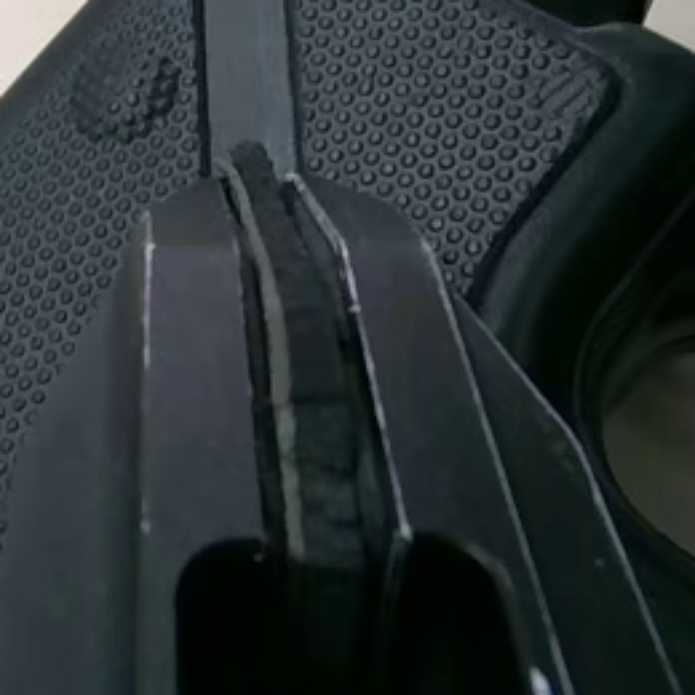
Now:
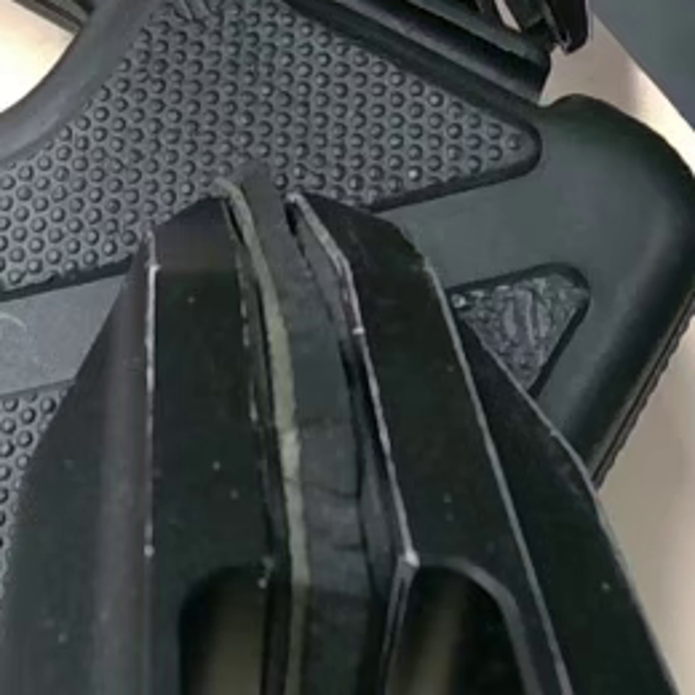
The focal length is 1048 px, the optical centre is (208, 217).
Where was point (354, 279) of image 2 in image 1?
on the gripper
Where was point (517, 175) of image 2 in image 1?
moved
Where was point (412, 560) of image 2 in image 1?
on the gripper
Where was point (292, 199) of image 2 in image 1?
on the gripper
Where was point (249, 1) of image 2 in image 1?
moved
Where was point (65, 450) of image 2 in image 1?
on the gripper
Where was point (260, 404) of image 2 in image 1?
on the gripper
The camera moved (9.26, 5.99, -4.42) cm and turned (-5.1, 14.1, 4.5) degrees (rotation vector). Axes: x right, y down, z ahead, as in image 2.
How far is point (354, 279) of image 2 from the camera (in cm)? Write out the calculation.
Match in image 1: it moves with the camera, so can't triangulate
Depth by eye: about 7.4 cm
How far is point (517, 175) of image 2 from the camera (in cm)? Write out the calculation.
Match in image 1: it moved, so can't triangulate
Depth by eye: about 10.5 cm
